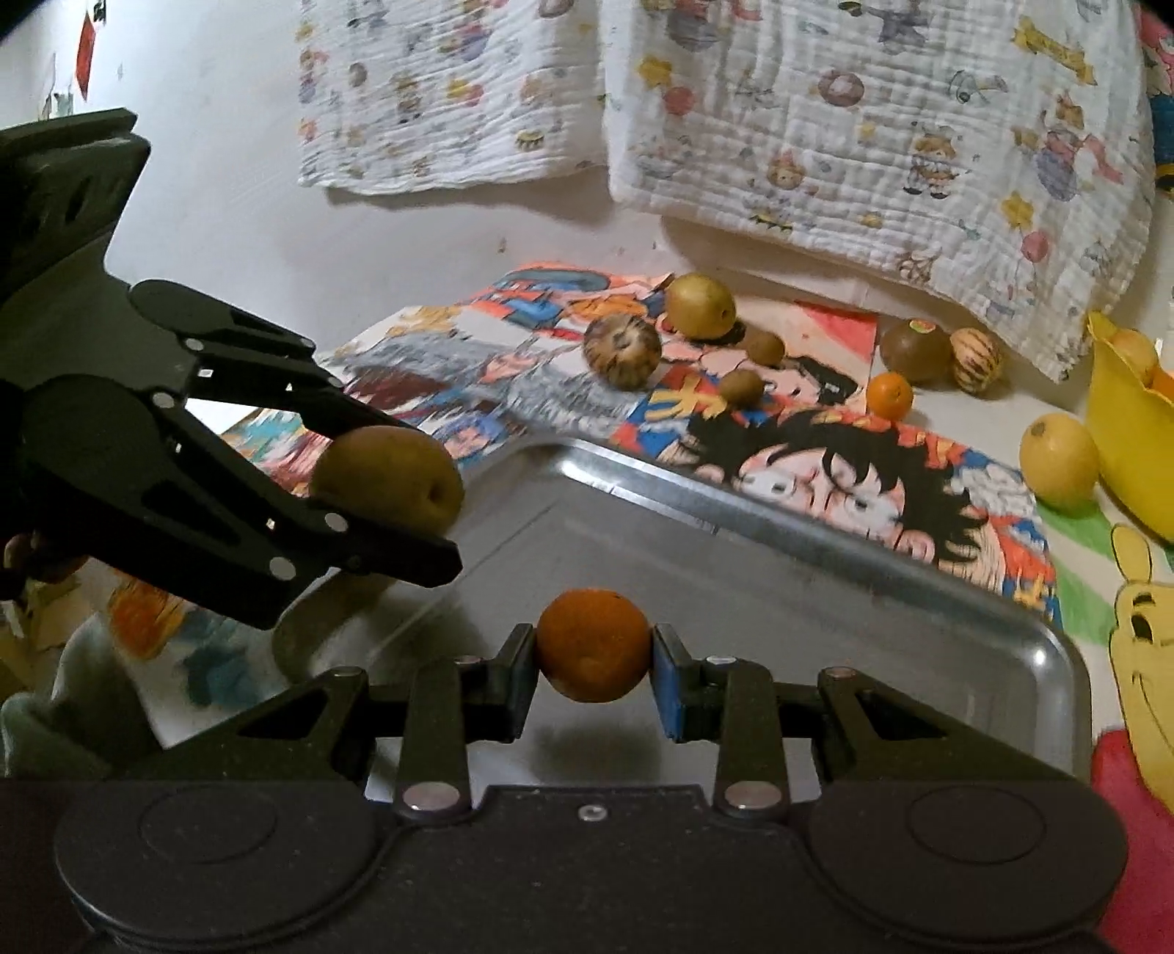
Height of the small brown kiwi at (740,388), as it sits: 0.019 m
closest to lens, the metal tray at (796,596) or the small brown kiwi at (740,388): the metal tray
